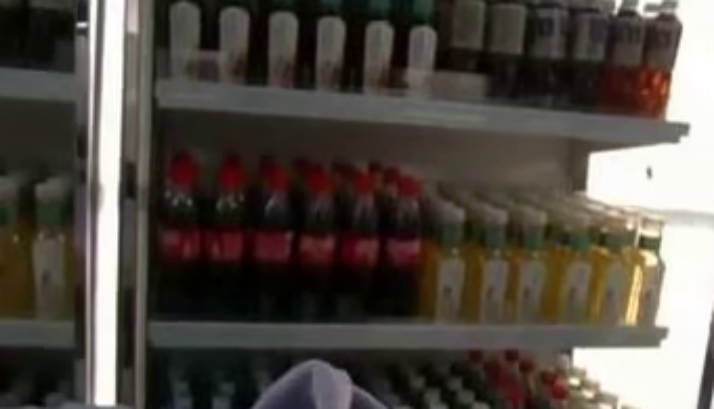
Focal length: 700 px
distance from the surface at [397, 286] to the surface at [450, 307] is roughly 9.5 centimetres
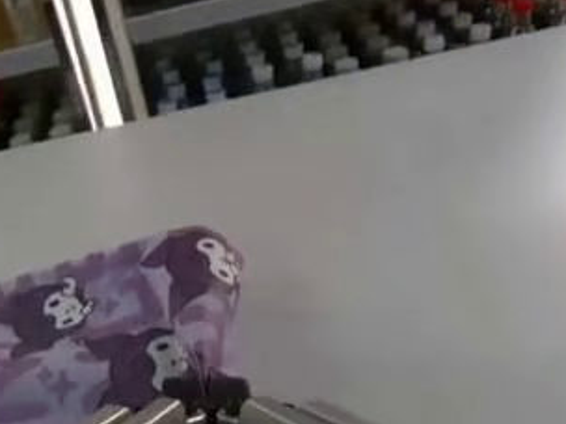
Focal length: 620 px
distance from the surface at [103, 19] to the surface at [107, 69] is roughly 6.7 centimetres
